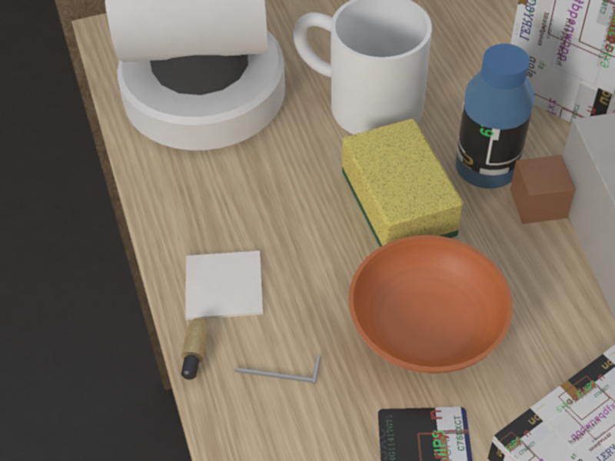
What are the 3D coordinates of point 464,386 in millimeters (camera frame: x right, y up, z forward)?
(97, -97, 606)

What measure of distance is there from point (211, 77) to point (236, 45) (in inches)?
1.70

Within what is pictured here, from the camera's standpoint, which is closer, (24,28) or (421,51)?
(421,51)

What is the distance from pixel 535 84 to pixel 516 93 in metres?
0.105

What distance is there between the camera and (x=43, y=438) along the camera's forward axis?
61.76 inches

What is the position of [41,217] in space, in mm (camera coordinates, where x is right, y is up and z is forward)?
(-503, 24, 1851)

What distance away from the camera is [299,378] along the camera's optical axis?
0.609 metres

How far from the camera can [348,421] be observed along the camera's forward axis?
593 millimetres

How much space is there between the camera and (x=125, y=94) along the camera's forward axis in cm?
72.7

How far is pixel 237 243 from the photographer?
2.226 feet

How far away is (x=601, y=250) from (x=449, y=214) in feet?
0.332

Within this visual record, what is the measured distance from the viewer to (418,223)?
0.649 meters

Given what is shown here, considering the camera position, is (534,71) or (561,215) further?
(534,71)

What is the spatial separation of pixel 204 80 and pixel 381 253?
18.9 cm

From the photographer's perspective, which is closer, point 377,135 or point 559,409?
point 559,409

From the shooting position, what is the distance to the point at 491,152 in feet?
2.212

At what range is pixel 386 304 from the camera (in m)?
0.639
